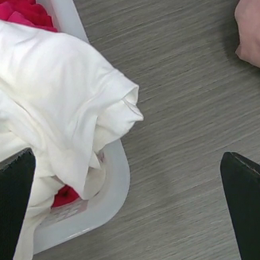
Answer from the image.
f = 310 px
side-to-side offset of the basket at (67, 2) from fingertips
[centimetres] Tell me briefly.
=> Approximately 5.2cm left.
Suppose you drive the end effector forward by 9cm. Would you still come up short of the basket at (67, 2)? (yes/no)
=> yes
